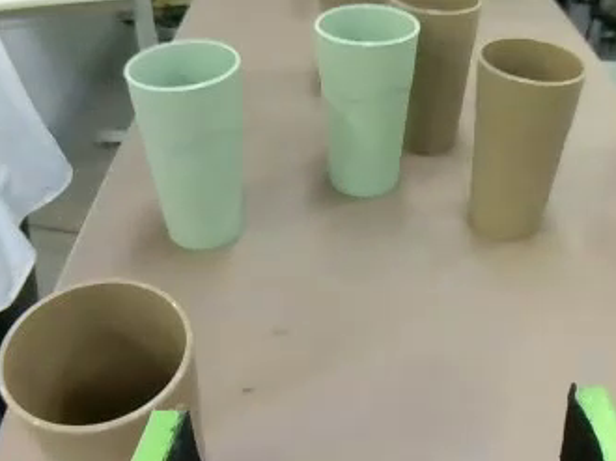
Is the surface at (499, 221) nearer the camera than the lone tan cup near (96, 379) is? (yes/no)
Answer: no
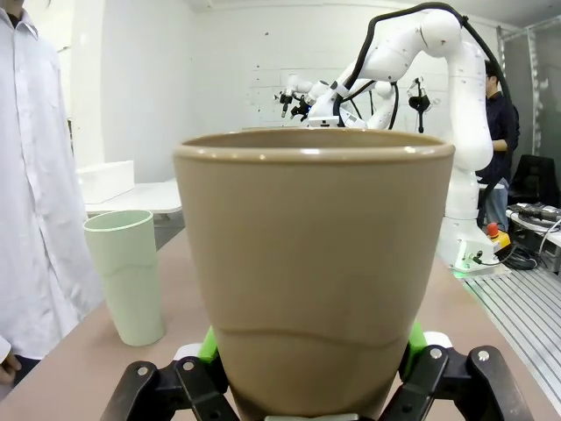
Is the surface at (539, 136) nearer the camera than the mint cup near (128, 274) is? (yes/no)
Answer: no
